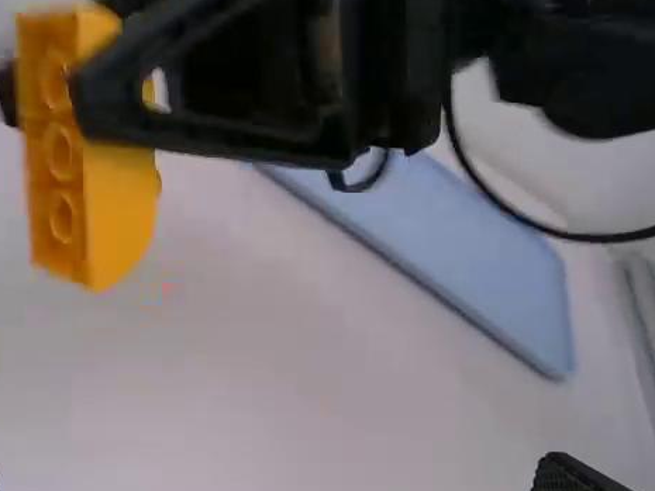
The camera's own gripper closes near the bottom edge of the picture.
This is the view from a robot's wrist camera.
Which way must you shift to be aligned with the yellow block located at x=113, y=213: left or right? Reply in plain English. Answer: To center on the yellow block located at x=113, y=213, the arm must translate left.
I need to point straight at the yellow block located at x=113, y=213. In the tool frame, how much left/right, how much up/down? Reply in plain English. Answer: The in-plane displacement from the gripper axis to the yellow block located at x=113, y=213 amounts to 3.8 cm left and 2.9 cm up.
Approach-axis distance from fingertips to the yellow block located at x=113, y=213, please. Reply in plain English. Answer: The approach-axis offset between the TCP and the yellow block located at x=113, y=213 is 6.0 cm.
